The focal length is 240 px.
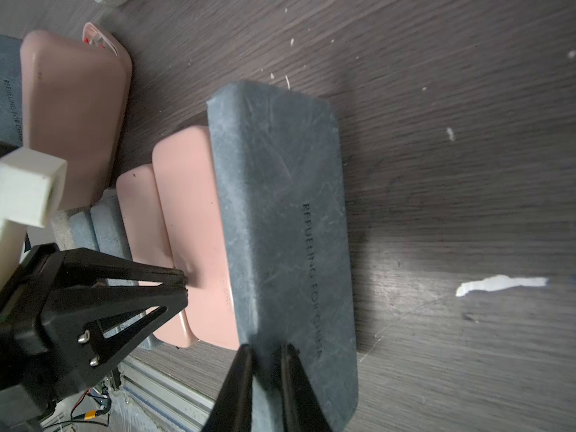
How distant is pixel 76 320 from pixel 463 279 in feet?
0.682

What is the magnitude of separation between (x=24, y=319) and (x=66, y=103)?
0.158 meters

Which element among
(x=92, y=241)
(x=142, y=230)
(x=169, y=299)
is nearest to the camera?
(x=169, y=299)

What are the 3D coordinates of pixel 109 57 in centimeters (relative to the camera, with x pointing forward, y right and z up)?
(19.4, -15.0, 12.4)

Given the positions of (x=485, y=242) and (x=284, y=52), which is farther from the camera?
(x=284, y=52)

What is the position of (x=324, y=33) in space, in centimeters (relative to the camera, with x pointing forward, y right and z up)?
(14.0, 2.0, 9.7)

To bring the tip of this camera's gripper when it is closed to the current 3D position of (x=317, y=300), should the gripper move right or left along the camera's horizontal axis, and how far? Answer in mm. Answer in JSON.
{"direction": "right", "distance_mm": 19}

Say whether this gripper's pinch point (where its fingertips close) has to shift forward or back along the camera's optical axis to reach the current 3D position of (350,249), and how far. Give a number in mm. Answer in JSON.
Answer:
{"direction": "forward", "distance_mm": 62}

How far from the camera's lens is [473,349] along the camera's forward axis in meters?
0.132

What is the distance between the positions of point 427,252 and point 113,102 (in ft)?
0.903

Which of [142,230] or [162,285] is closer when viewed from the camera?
[162,285]

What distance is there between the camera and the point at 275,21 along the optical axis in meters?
0.153

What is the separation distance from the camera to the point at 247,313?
0.295ft

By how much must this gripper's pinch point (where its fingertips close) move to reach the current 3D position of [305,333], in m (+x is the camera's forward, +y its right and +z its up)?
(0.013, 0.012, 0.003)

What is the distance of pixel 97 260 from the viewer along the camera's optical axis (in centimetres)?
16.7

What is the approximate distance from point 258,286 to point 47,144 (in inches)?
9.21

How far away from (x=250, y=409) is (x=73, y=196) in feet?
0.932

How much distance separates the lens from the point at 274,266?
0.094 m

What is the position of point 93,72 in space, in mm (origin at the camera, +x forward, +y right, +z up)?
(188, -158, 109)

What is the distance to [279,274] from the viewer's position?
0.096 metres

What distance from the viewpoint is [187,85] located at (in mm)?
203

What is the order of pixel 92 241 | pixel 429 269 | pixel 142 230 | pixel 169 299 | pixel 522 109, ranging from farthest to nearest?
pixel 92 241, pixel 142 230, pixel 169 299, pixel 429 269, pixel 522 109

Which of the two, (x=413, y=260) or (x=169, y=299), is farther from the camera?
(x=169, y=299)

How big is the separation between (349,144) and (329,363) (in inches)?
4.39

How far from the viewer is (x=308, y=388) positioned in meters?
0.070

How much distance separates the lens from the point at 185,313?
0.215m

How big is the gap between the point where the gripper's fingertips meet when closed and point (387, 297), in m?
0.086
